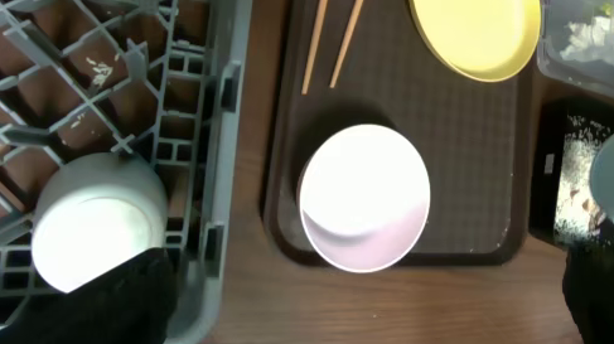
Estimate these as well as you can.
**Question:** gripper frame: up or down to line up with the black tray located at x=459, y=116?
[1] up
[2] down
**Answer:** 2

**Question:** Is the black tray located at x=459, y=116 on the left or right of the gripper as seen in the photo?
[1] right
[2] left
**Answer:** 1

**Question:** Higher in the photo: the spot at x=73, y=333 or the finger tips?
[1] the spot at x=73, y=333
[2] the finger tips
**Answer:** 2

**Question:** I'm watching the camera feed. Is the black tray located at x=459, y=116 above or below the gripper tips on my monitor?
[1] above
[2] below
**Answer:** 1

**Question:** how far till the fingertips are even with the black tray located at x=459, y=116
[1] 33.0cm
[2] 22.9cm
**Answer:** 1

